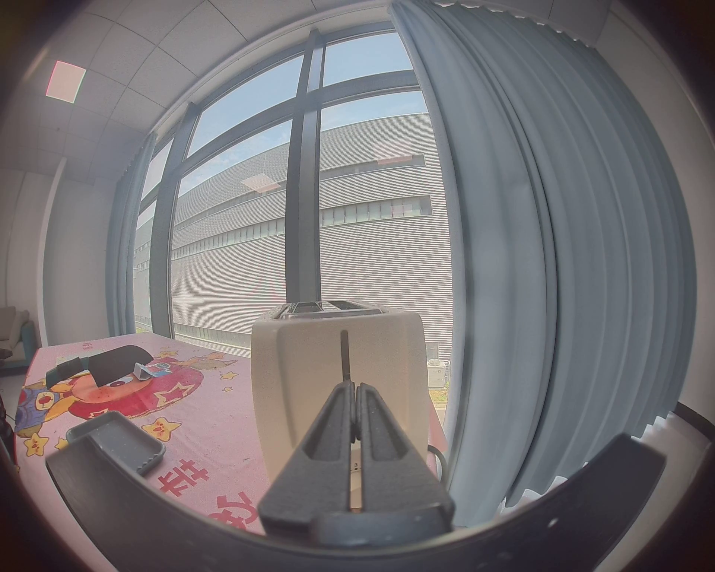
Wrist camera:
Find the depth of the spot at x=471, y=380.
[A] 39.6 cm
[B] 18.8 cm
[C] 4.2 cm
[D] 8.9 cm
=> [A]
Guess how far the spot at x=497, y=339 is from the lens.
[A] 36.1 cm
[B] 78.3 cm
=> [A]
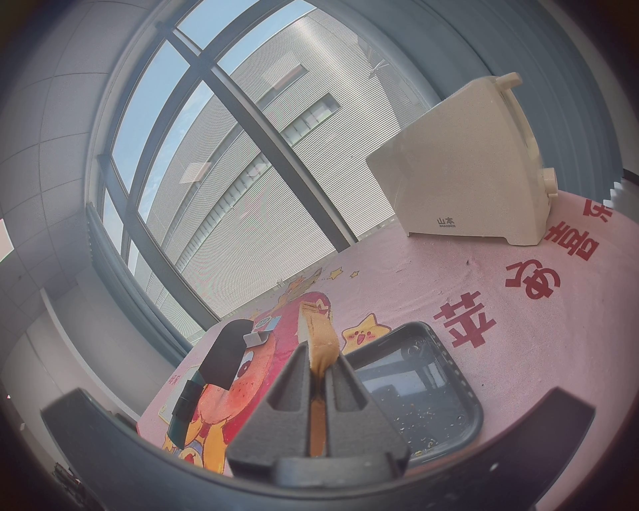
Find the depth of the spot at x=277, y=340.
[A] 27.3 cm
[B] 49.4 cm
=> [A]
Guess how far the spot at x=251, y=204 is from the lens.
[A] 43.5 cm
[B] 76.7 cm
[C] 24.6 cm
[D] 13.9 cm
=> [B]
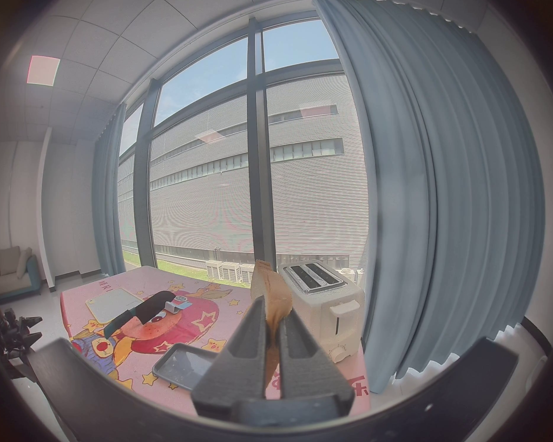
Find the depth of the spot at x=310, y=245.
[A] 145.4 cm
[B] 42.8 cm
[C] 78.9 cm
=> [C]
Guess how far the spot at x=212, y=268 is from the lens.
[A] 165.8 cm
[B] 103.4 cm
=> [B]
